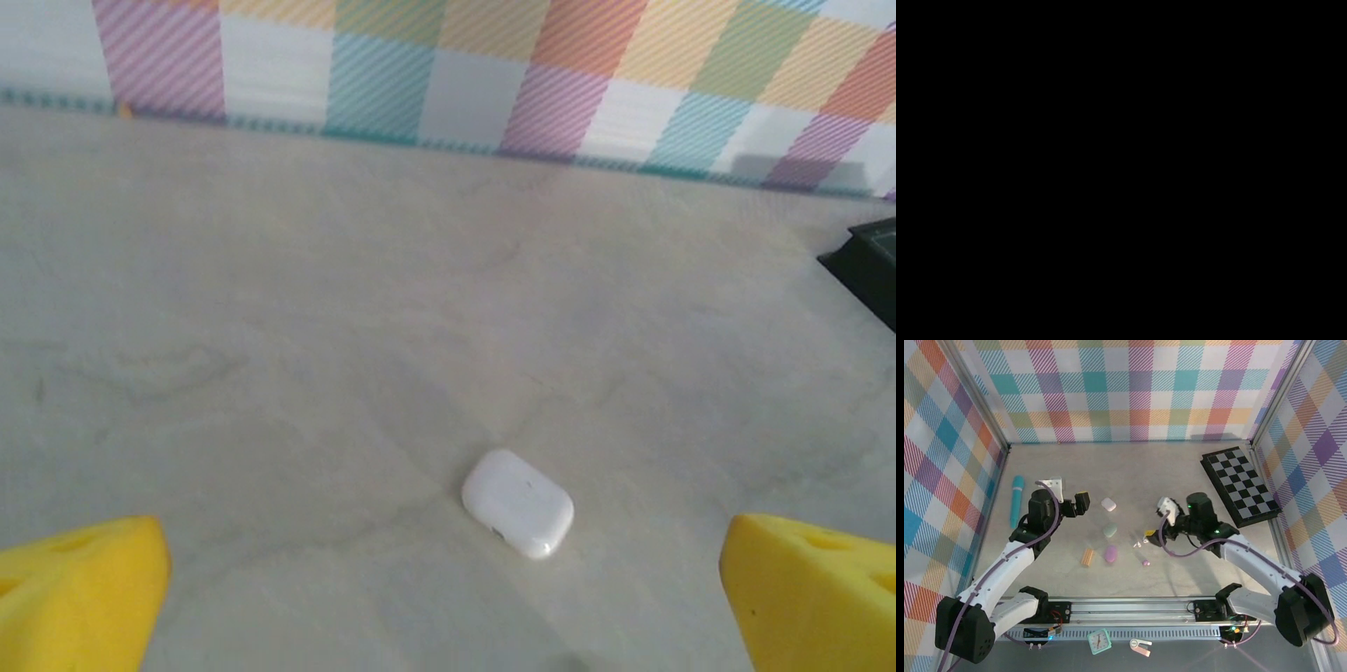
In this photo, of pixel [56, 243] and the white case at [518, 501], the one closer to the camera is the white case at [518, 501].
Taking depth into account, the white case at [518, 501] and pixel [359, 138] are 381 millimeters apart.
The estimated distance from pixel [362, 291] to pixel [471, 32] is 256 millimeters.
Pixel [471, 32] is at a depth of 467 millimeters.
